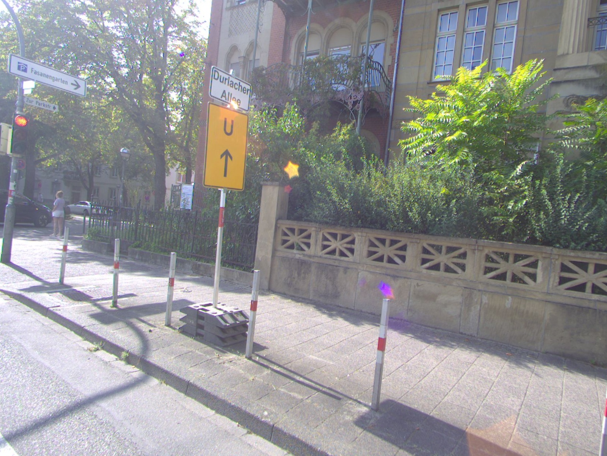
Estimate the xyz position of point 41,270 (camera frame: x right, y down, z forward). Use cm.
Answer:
(-529, 84, 785)

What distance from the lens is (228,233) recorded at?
27.4ft

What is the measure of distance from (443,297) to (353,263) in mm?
1594

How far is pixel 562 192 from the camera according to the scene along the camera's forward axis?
195 inches

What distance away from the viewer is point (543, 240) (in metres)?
5.08

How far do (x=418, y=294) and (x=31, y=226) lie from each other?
19407 millimetres

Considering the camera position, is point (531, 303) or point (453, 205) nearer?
point (531, 303)

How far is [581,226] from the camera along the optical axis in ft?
15.8

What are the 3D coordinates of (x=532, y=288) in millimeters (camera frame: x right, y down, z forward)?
(3129, 790, 4930)

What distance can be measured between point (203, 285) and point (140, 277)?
149 centimetres

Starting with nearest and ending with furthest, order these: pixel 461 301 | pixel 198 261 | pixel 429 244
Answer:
1. pixel 461 301
2. pixel 429 244
3. pixel 198 261

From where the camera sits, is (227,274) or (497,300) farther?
(227,274)

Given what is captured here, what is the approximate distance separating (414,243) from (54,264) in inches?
309

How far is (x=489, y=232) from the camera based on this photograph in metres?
6.00

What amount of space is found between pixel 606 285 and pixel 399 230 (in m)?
2.80

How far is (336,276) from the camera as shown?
6.56 meters

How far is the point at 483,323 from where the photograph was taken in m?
5.23

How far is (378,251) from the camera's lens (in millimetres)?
6226

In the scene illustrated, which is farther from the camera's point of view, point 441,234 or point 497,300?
point 441,234

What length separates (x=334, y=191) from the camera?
6.51 m

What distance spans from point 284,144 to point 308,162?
574 millimetres

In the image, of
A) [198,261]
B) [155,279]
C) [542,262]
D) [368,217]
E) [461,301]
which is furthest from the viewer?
[198,261]

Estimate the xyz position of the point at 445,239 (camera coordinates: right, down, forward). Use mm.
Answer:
(2158, 171, 5584)
